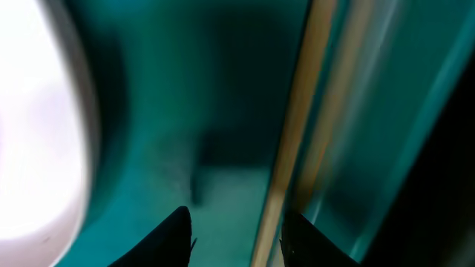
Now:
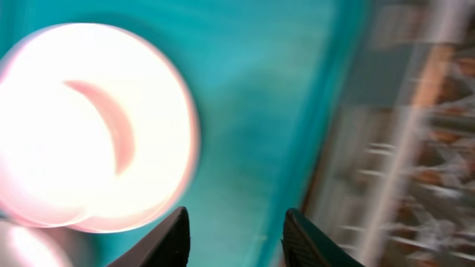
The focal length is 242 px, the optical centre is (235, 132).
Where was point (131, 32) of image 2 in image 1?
out of view
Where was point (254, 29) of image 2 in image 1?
out of view
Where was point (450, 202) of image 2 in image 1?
out of view
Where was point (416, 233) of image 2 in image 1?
out of view
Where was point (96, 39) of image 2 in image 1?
out of view
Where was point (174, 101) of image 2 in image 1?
out of view
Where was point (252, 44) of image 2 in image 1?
out of view
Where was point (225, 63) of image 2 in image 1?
out of view
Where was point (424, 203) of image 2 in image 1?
out of view
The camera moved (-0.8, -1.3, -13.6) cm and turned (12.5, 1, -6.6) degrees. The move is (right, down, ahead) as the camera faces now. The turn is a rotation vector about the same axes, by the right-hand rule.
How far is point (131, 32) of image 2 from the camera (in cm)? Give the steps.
Match in image 1: out of view, so can't triangulate
Estimated depth ~ 21.3 cm
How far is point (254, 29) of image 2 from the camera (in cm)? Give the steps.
Match in image 1: out of view, so can't triangulate
Estimated depth ~ 20.2 cm
